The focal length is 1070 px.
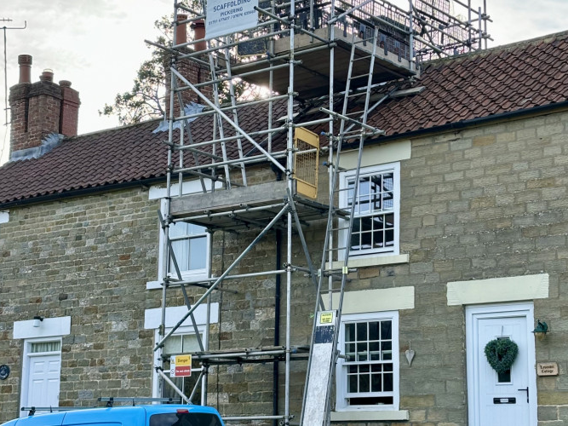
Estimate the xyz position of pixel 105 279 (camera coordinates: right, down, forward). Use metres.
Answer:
(-3.43, 1.27, 20.57)

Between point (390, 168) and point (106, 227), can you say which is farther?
point (106, 227)

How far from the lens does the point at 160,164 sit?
20698mm

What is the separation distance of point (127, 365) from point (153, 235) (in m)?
2.47

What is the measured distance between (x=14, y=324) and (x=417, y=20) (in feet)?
32.9

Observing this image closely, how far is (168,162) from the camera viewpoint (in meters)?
19.0

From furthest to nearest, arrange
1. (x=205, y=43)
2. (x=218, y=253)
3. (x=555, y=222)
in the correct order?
(x=205, y=43), (x=218, y=253), (x=555, y=222)

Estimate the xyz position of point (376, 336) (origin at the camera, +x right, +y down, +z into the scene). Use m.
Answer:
(1.47, 1.96, 16.97)

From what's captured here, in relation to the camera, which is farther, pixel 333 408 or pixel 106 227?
pixel 106 227

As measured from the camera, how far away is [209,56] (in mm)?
19185

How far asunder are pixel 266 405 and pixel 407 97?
582cm

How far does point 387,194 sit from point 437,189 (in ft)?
3.18

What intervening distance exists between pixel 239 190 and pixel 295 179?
97cm

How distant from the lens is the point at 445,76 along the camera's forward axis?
61.8 feet

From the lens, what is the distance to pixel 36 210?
22.1m

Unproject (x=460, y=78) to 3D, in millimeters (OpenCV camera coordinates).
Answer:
(3032, -2307, 18444)

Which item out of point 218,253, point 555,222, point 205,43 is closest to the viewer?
point 555,222

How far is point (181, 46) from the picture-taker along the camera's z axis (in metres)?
18.7

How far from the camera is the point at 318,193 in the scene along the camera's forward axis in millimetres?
18079

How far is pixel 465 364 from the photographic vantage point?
15841mm

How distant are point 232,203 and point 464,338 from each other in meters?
4.21

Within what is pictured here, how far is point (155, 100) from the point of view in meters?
35.4

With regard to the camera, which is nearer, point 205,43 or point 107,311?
point 107,311
